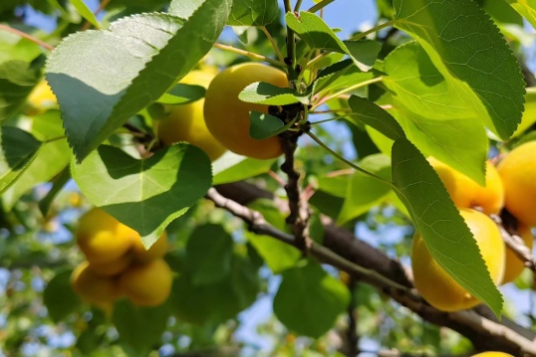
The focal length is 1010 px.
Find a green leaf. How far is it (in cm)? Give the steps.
Pixel: (441, 224)
Endpoints: (394, 142), (497, 313)
Apparent size = sqrt((497 - 394)^2 + (313 - 142)^2) = 200 px
True size: about 7.8 cm
Depth = focal length * true size / apparent size = 1010 * 7.8 / 200 = 39.4 cm
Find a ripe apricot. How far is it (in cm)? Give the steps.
Pixel: (442, 280)
Endpoints: (423, 296), (498, 228)
Apparent size = sqrt((498 - 423)^2 + (296 - 228)^2) = 101 px
True size: about 4.5 cm
Depth = focal length * true size / apparent size = 1010 * 4.5 / 101 = 45.0 cm
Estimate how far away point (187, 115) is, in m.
0.507
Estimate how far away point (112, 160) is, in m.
0.458
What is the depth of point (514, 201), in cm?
51.2
